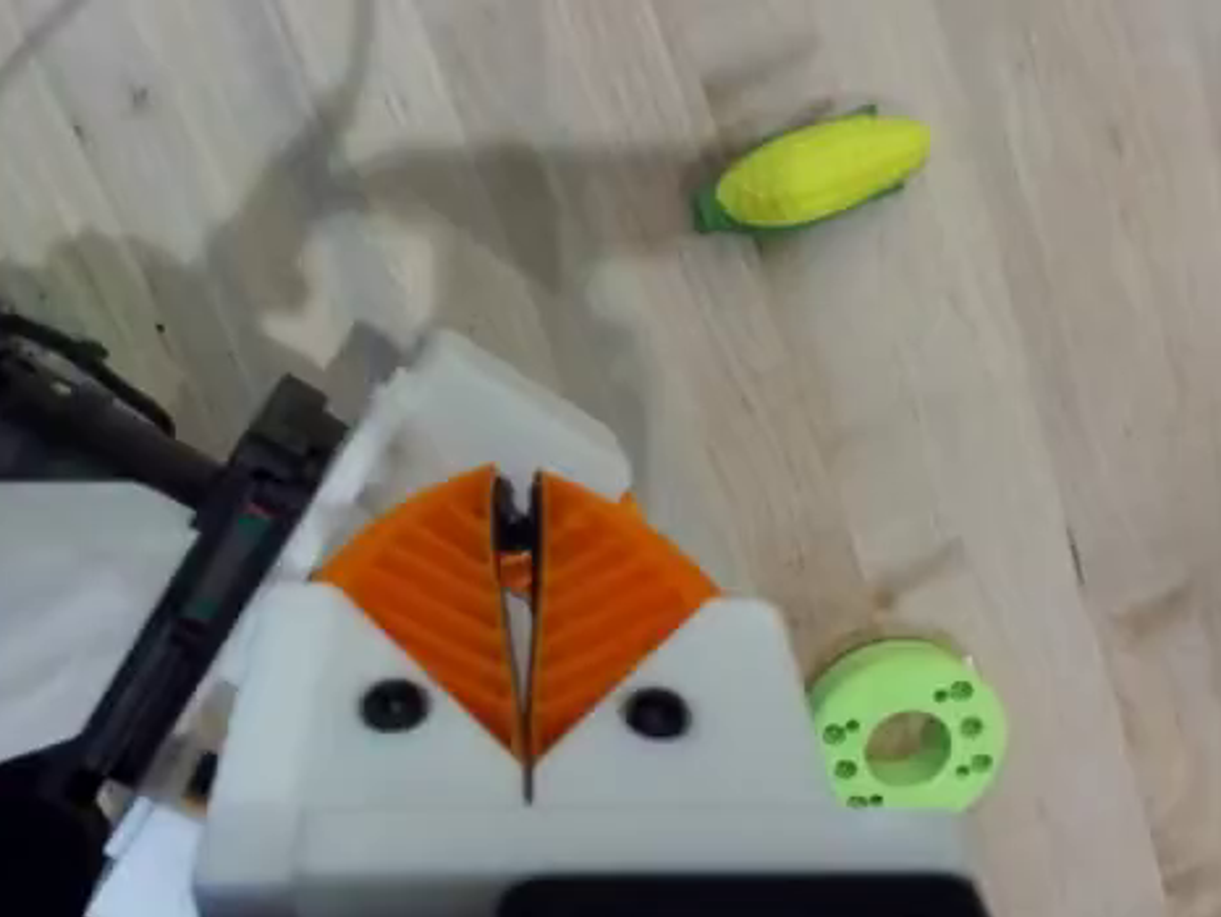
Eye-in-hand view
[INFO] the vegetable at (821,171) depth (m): 0.35
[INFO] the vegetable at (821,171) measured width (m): 0.04
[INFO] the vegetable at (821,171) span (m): 0.09
